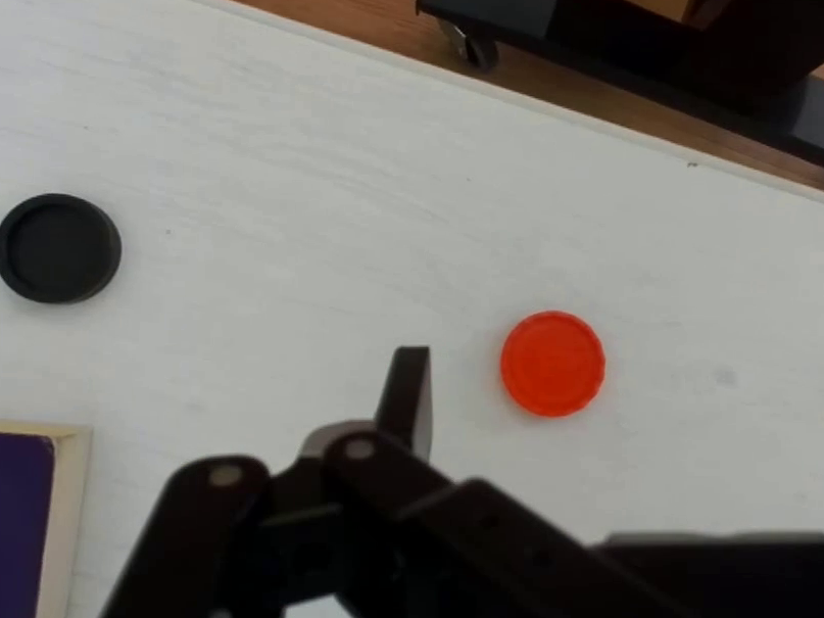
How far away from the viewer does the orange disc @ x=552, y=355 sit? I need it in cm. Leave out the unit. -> 22.7
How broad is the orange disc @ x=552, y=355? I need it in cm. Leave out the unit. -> 3.2
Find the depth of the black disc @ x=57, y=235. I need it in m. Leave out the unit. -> 0.214
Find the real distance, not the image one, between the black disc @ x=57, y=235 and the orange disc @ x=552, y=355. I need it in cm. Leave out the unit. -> 14.7
